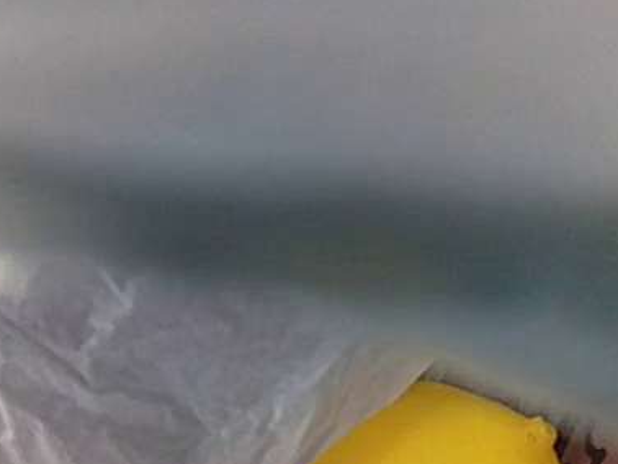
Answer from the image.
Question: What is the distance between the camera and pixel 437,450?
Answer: ~8.5cm.

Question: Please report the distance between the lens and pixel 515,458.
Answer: ~8.5cm.

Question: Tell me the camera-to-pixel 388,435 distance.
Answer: ~8.8cm.

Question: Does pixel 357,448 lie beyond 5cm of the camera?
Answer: Yes.

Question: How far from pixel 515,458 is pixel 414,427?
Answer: ~1.9cm.

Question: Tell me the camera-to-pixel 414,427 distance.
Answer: ~8.9cm.

